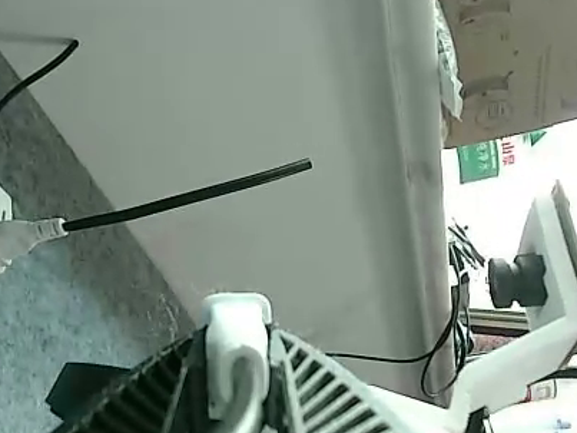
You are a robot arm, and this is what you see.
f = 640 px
**Question:** Is the surface at (x=358, y=429) further away from the camera than the pale wall located at (x=229, y=59)?
**Answer:** no

**Question:** Is the surface at (x=234, y=273) further away from the camera than the surface at (x=384, y=109)?
**Answer:** yes

**Question:** Is the surface at (x=43, y=308) further away from the camera than the surface at (x=398, y=144)?
**Answer:** no

**Question:** Is the surface at (x=80, y=164) less than 0.2 meters away from where the picture was taken?
**Answer:** no

**Question:** Depth reading at the surface at (x=96, y=240)?
**Answer:** roughly 0.491 meters

**Question:** Let me check the distance from the pale wall located at (x=229, y=59) to the surface at (x=384, y=109).
**Answer:** roughly 0.122 meters

